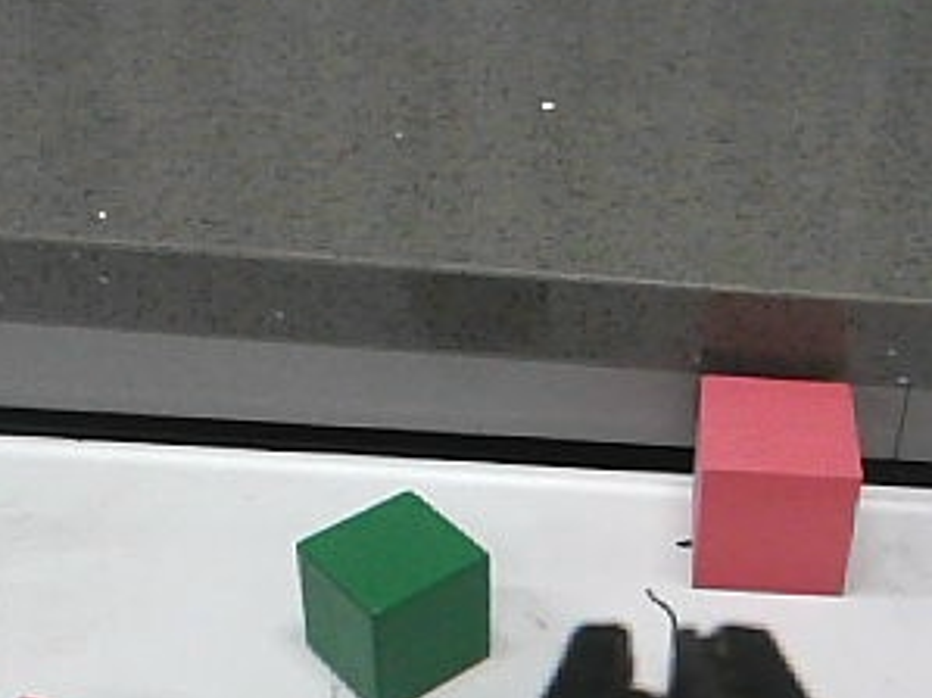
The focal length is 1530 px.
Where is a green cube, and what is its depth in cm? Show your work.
Location: (391, 581)
Edge pixels: (313, 646), (481, 549)
Apparent span = sqrt((481 - 313)^2 + (646 - 549)^2) = 194 px
True span: about 7.0 cm
Depth = focal length * true span / apparent span = 1530 * 7.0 / 194 = 55.2 cm
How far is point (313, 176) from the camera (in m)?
0.65
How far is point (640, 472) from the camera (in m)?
0.65
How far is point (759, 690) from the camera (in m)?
0.11
